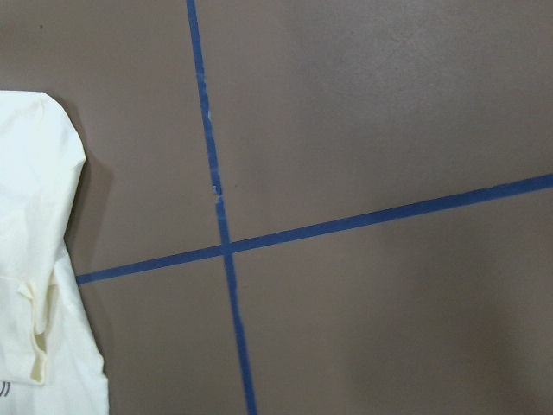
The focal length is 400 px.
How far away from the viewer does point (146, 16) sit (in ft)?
1.447

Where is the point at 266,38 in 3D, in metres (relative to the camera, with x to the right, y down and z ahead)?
(-0.011, -0.162, 0.386)

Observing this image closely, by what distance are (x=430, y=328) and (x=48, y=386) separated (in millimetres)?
405

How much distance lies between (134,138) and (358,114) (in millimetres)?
240

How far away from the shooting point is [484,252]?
0.305 m

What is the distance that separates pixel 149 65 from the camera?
433 mm

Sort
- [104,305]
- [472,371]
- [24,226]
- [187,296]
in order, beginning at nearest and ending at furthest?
[472,371], [187,296], [104,305], [24,226]

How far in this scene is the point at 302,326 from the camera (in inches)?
13.72

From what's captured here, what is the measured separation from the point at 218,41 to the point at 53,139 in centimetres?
22.9

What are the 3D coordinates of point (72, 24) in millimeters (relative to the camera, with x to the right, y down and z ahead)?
(-248, -219, 480)

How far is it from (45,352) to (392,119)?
437mm

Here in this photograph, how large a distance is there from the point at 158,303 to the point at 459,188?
29.8 cm

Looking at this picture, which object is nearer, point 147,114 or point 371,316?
point 371,316

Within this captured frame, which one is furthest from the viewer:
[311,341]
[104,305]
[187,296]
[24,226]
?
[24,226]

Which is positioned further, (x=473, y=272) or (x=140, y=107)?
(x=140, y=107)

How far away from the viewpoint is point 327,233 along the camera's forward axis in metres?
0.348

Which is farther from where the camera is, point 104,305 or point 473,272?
point 104,305

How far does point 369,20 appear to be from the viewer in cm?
35.2

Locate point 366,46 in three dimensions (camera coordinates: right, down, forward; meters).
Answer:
(0.078, -0.141, 0.351)

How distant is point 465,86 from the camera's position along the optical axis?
320 mm

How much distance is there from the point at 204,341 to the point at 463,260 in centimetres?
24.1

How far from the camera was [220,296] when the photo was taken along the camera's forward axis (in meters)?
0.378

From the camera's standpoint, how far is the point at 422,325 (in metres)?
0.316
